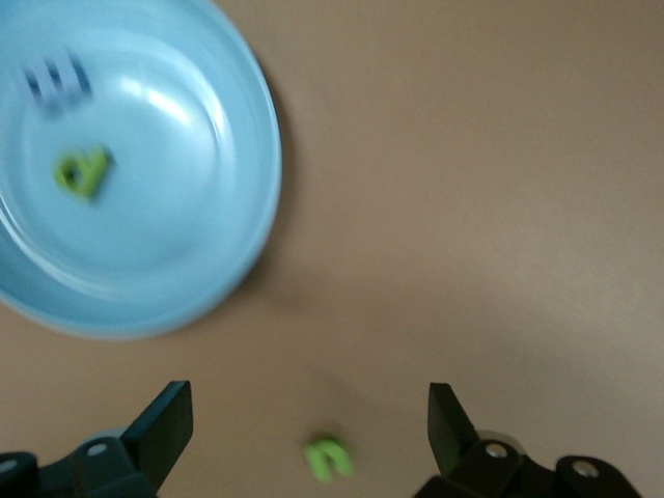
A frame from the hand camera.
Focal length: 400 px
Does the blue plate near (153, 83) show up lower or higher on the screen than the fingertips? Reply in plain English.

In the shot, the blue plate near (153, 83) appears higher than the fingertips.

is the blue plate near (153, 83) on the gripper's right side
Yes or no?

No

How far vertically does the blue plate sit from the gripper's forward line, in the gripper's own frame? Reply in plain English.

15.4 centimetres up relative to the gripper axis.

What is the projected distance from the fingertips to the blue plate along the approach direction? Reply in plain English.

About 7.9 centimetres.

